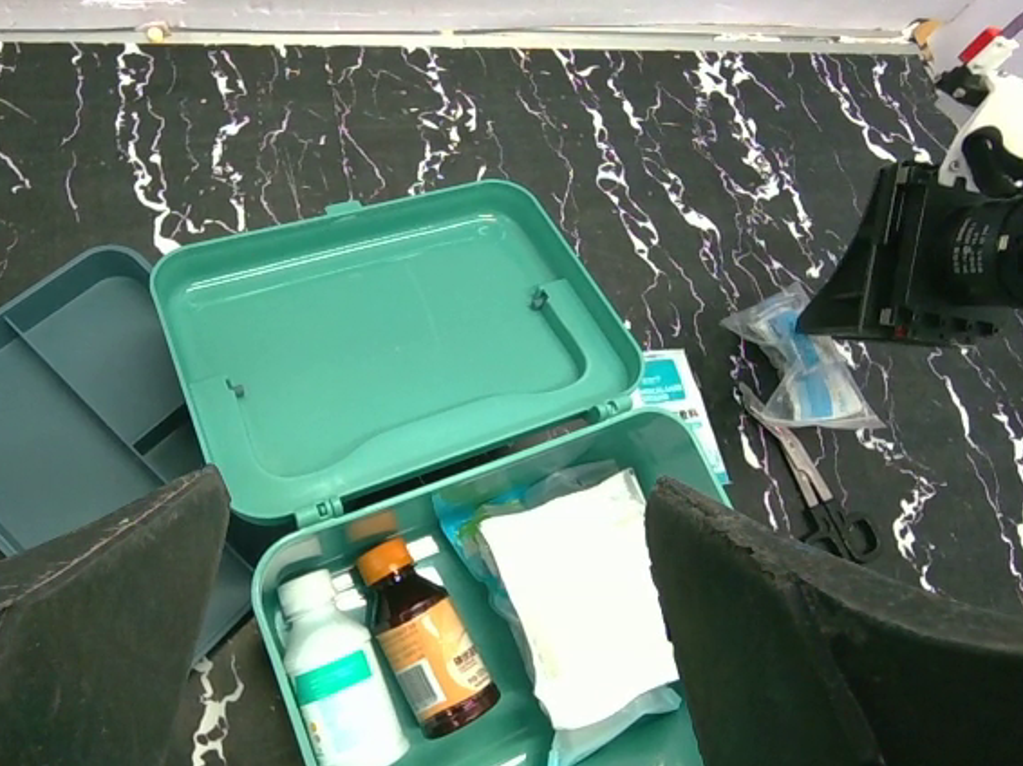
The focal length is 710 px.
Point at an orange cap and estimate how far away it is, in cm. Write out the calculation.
Pixel: (387, 559)
Edges: (360, 573), (406, 548)
Size in pixels = sqrt((406 - 360)^2 + (573 - 548)^2) = 52 px
Physical size: about 2.7 cm
Depth = focal length * physical size / size in pixels = 710 * 2.7 / 52 = 36.9 cm
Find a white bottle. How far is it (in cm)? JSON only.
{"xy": [331, 663], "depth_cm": 34.0}
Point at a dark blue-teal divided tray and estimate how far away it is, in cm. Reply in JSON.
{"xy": [46, 416], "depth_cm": 39.2}
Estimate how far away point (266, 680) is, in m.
0.37
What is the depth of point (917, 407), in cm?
53.3
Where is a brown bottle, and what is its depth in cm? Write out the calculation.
Pixel: (436, 660)
Edges: (386, 653), (458, 617)
Size in pixels = sqrt((458 - 386)^2 + (653 - 617)^2) = 80 px
Physical size: about 4.1 cm
Depth = focal length * physical size / size in pixels = 710 * 4.1 / 80 = 36.4 cm
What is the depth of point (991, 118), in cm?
37.6
